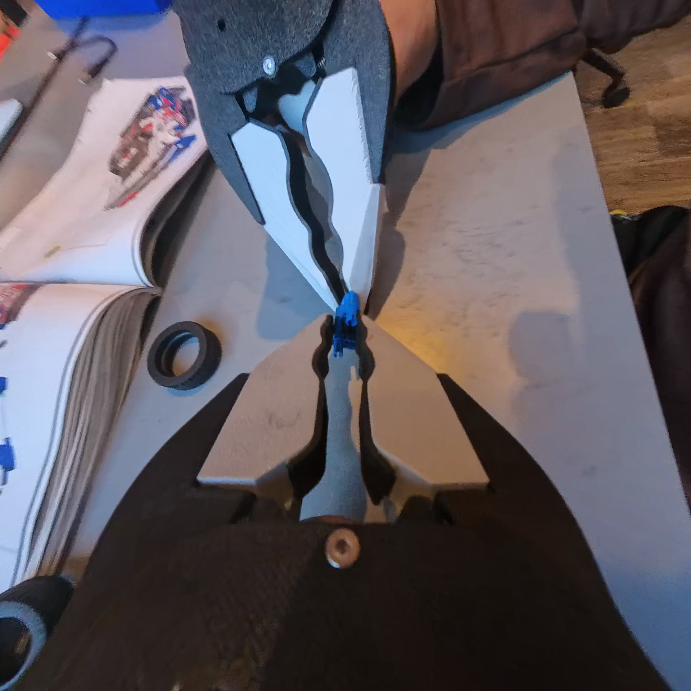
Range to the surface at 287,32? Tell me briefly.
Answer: Roughly 0.110 m.
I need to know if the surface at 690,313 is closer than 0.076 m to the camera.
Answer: no
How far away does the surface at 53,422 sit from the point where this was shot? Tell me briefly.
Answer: 0.161 m, roughly.
